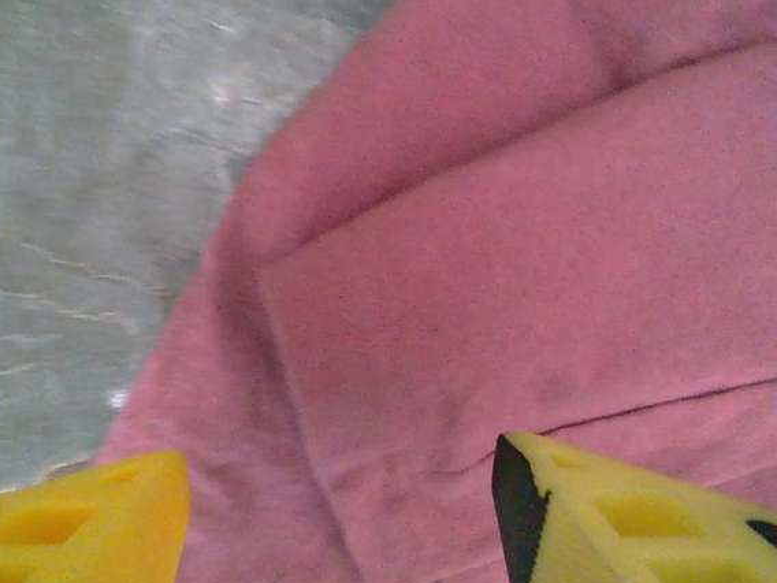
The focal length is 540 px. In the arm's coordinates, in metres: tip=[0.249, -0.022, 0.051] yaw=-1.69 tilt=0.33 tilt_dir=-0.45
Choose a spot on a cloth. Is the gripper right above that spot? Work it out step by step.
Cloth: at (508, 226)
Spot straight below the gripper: (324, 390)
Offset right in the image ≈ 0.044 m
Offset up in the image ≈ 0.037 m
Image right, in the arm's axes = (cos(yaw), sin(yaw)) = (cos(-1.69), sin(-1.69)) = (-0.119, -0.993)
Image up, in the arm's axes = (-sin(yaw), cos(yaw)) = (0.993, -0.119)
Move = offset right × image right + offset up × image up = 0.044 × (-0.119, -0.993) + 0.037 × (0.993, -0.119) = (0.032, -0.048) m
New position = tip + move = (0.249, -0.022) + (0.032, -0.048) = (0.281, -0.070) m
Distance to move = √(0.032² + (-0.048)²) = 0.058 m
Lined up (within 0.02 m)? 0.058 ≥ 0.02, so no
